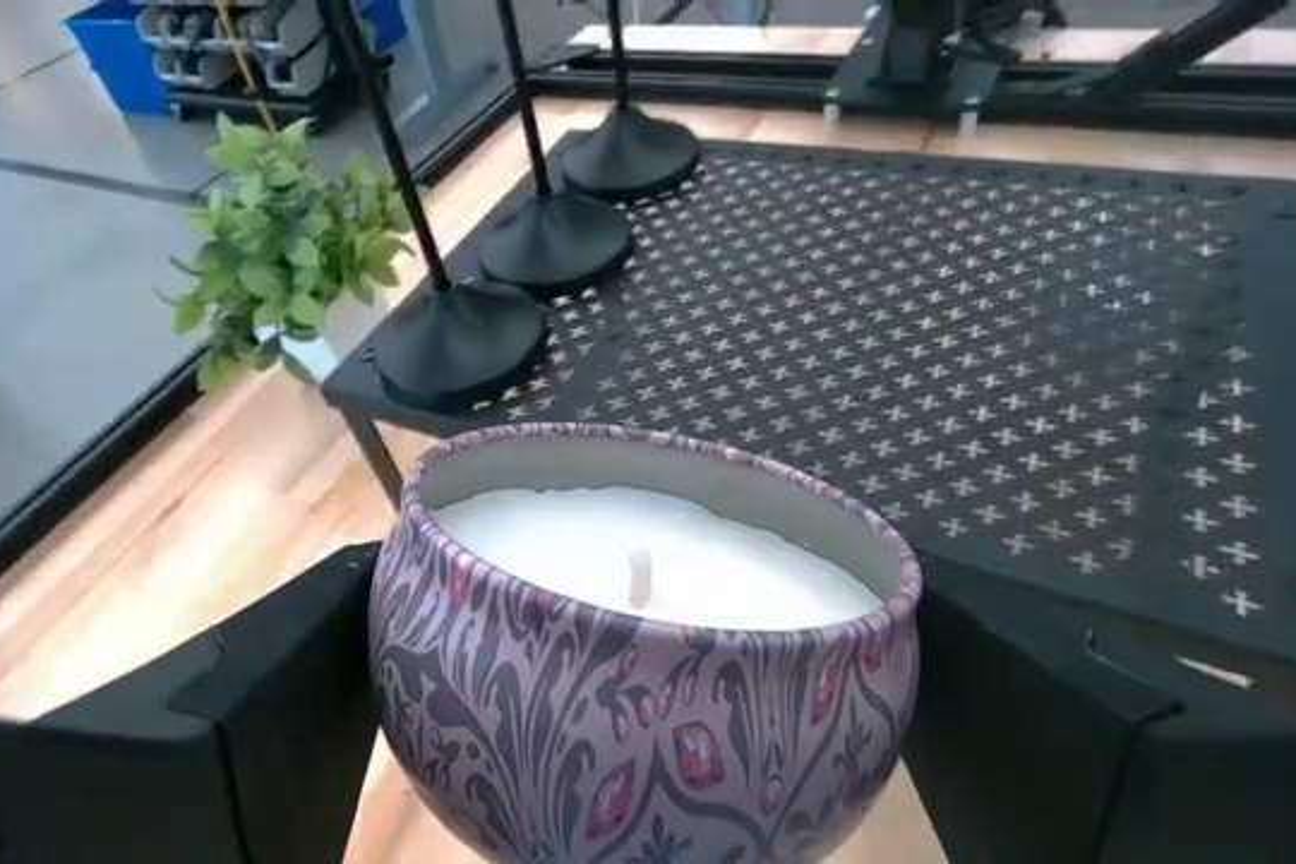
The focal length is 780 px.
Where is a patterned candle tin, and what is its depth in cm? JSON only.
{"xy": [646, 637], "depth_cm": 6.8}
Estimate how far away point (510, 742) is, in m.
0.071
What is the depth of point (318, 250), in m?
0.422
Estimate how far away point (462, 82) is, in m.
3.002
